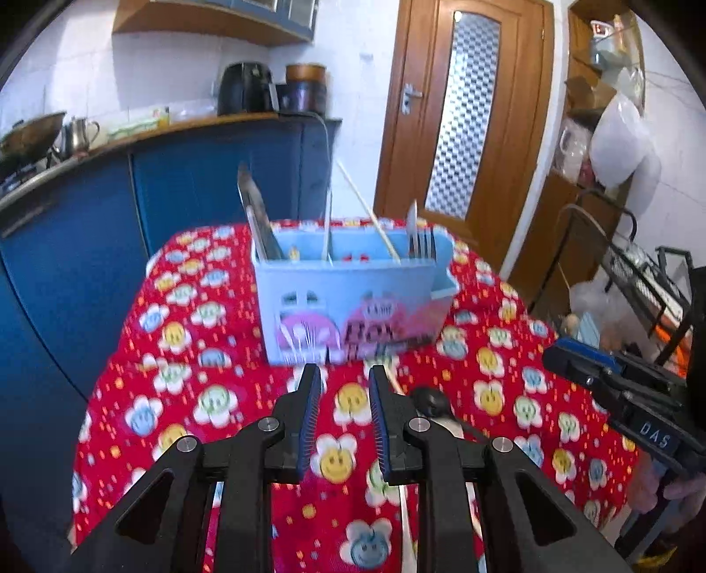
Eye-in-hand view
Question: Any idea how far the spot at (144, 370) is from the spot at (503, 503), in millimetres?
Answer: Somewhere around 293 millimetres.

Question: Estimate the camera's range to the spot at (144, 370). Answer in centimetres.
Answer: The camera is 21.1 centimetres from the spot at (144, 370).

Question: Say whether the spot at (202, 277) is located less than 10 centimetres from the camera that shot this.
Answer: No.

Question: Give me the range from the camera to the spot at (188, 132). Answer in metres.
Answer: The depth is 0.537 metres.

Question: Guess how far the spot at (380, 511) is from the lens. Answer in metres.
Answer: Maybe 0.150 metres.

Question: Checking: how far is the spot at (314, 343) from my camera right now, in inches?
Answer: Close to 9.3 inches.

